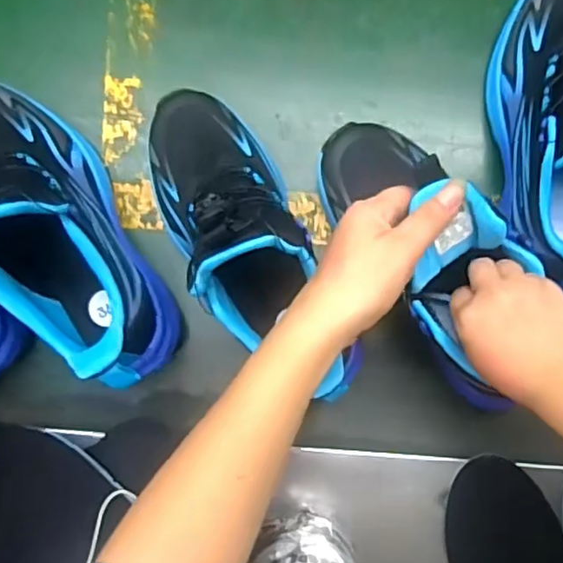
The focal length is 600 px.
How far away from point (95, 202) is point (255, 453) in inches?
9.22

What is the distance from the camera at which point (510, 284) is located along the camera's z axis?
0.348m

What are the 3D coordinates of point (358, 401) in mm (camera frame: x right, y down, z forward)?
(63, 99, 478)

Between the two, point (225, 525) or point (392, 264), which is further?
point (392, 264)

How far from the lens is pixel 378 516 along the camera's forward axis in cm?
46.7

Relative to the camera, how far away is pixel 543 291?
34.0 centimetres

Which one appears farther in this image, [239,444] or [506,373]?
[506,373]

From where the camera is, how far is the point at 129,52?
0.504 metres

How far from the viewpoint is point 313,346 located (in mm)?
316

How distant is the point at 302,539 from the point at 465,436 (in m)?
0.164

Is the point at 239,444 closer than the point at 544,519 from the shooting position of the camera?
Yes

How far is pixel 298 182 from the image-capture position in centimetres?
48.8

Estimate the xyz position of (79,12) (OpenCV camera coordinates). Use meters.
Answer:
(-0.148, -0.196, 0.508)

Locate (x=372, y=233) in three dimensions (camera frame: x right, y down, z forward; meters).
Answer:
(0.051, -0.025, 0.336)

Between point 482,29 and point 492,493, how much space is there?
0.356 meters

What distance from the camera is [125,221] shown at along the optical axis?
49.1 centimetres

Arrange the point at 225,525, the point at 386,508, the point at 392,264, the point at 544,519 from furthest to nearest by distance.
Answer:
1. the point at 386,508
2. the point at 544,519
3. the point at 392,264
4. the point at 225,525

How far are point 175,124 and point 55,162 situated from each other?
8.7cm

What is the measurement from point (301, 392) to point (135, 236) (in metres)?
0.232

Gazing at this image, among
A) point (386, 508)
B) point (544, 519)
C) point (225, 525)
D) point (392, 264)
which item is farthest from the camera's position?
point (386, 508)

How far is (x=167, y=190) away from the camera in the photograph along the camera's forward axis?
44.4cm

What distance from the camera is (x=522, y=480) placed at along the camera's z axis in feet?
1.393

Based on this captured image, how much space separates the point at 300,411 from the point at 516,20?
326 mm
